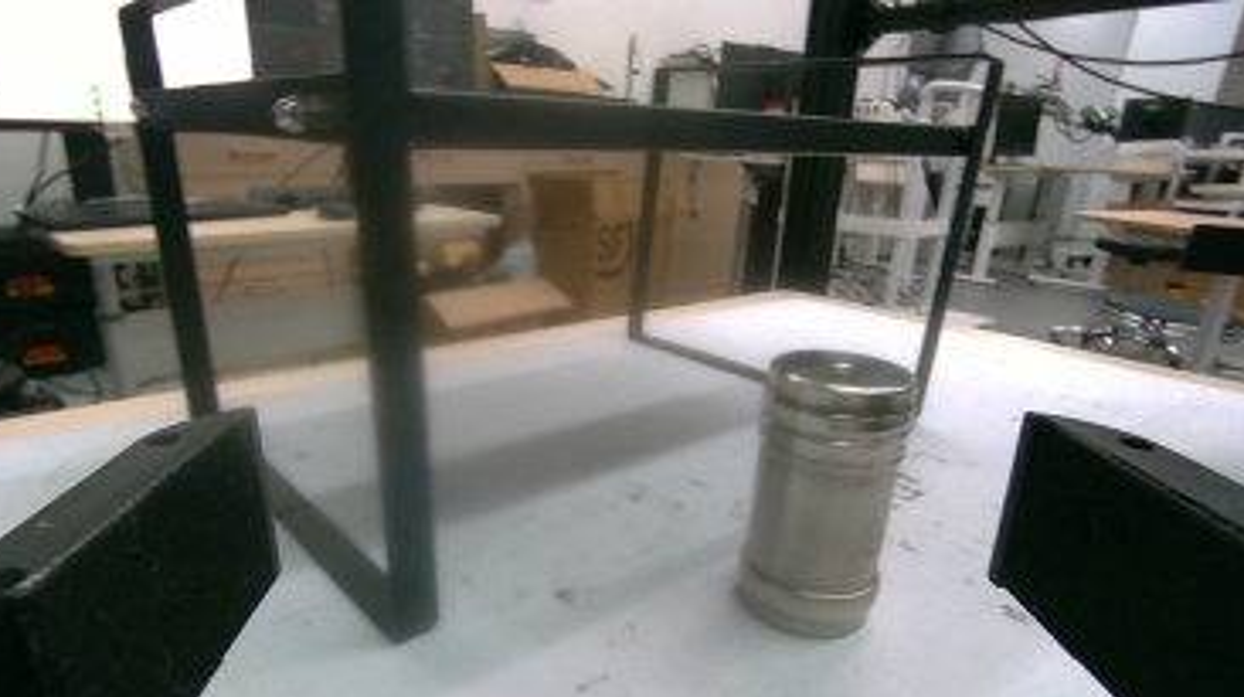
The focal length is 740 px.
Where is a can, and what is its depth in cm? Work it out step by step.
Pixel: (824, 494)
Opposite edges: (754, 484), (889, 503)
Size in the image = √((889 - 754)² + (503 - 484)²) = 136 px
Real size ≈ 3.7 cm
Distance = focal length × real size / size in the image = 740 × 3.7 / 136 = 20.1 cm
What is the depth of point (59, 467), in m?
0.313
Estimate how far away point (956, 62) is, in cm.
34.6
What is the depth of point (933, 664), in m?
0.213
